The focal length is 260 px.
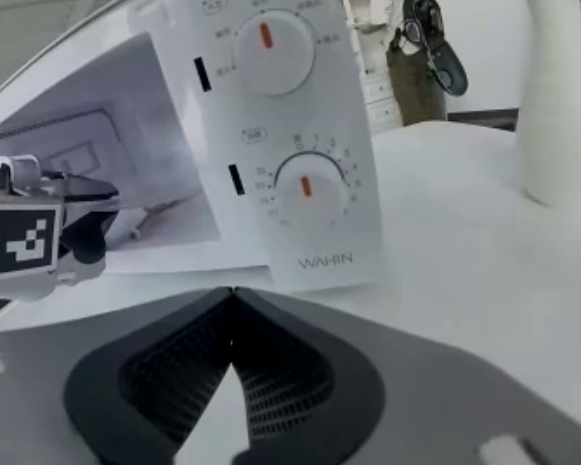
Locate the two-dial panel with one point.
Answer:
(283,104)

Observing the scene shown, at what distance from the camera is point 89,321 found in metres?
0.07

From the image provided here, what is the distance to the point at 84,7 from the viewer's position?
4.444 ft

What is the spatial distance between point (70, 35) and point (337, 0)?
0.18 meters

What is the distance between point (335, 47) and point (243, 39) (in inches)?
1.65

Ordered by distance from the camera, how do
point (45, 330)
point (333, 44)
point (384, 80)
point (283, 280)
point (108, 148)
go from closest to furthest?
point (45, 330)
point (333, 44)
point (283, 280)
point (108, 148)
point (384, 80)

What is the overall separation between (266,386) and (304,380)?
0.02 metres

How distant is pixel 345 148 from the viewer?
4.93 inches

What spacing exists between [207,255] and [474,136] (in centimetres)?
43.6

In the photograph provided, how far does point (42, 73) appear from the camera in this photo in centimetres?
12.6

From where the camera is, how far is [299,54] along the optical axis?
9.3 cm

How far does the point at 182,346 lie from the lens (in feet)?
0.26

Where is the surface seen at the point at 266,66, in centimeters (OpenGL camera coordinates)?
(-0.8, 7.0, -9.7)

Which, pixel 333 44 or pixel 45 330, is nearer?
pixel 45 330

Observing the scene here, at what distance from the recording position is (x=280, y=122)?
0.394ft

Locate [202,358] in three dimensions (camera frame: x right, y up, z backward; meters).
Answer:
(-0.031, -0.048, -0.092)

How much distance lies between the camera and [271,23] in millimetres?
85

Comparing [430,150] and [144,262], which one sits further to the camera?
[430,150]
